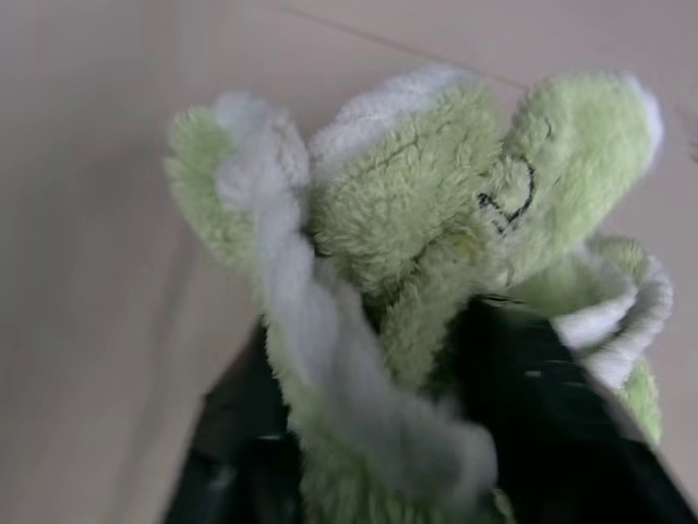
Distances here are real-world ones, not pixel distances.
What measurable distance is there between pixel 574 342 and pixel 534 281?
0.056ft

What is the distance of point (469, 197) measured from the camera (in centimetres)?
8.2

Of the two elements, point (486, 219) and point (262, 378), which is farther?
point (486, 219)

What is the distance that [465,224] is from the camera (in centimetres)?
8.1

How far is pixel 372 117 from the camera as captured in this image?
77 mm

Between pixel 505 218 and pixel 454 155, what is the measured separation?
0.056ft

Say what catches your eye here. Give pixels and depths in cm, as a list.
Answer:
- pale green fluffy cloth [435,250]: 7.7 cm

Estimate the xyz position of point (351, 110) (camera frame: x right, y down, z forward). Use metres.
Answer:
(0.001, -0.028, 0.078)

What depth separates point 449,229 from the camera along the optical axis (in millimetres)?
80

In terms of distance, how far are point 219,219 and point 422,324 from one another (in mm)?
37

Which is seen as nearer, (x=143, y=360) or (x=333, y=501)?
(x=333, y=501)

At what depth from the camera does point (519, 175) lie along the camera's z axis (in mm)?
86

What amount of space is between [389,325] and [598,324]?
1.77 inches

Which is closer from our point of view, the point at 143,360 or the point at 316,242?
the point at 316,242

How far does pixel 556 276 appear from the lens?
0.309 ft

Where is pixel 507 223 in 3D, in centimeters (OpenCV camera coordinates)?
(3.2, -0.8, 8.5)

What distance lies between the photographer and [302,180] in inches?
2.74

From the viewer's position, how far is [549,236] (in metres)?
0.091
